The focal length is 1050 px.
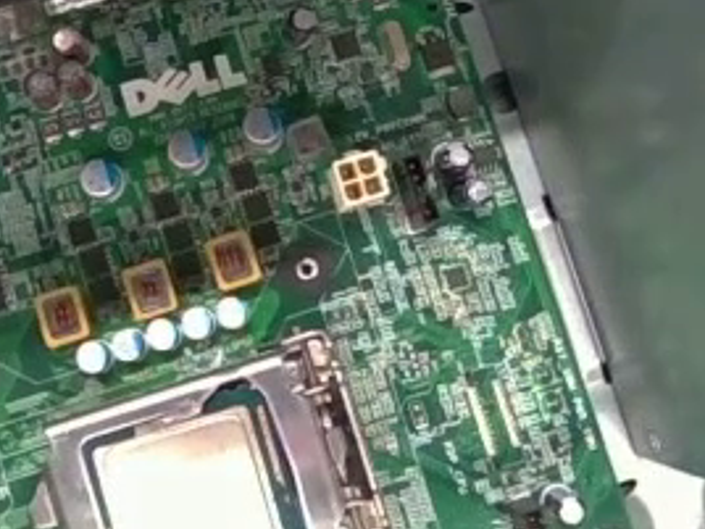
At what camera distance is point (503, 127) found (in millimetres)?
240

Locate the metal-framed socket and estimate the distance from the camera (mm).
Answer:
(330, 459), 217 mm

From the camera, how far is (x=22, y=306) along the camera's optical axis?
0.217 m

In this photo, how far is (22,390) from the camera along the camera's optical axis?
21.6cm

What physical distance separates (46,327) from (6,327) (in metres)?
0.012

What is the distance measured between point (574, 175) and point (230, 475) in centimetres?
9.4

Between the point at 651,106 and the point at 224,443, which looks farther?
the point at 224,443

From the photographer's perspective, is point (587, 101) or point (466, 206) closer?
point (587, 101)

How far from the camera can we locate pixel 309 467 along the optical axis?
0.216 metres

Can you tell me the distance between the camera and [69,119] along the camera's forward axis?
0.220 metres

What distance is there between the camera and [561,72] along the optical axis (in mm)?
208

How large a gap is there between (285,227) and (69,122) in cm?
5.2

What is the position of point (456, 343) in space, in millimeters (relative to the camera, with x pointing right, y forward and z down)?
(22, 227, 17)

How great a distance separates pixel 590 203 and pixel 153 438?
0.101 m

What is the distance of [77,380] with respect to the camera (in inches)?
8.55

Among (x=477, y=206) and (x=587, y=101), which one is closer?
(x=587, y=101)

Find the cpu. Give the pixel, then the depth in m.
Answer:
(185,493), 0.212 m

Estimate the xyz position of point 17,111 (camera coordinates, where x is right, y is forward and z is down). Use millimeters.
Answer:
(-72, 219, -33)

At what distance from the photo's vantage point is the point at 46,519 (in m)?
0.212
